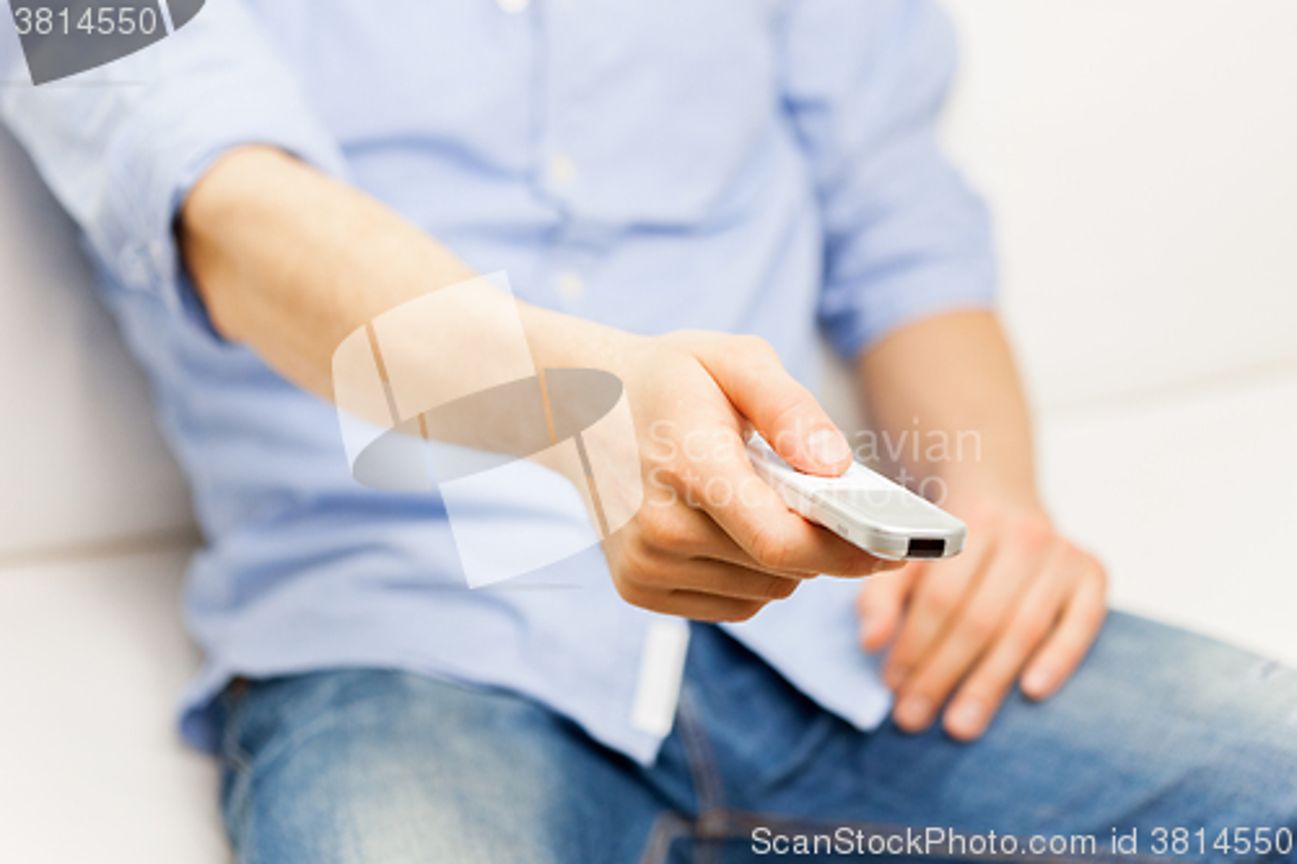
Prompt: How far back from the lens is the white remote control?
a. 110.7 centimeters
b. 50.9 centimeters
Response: b.

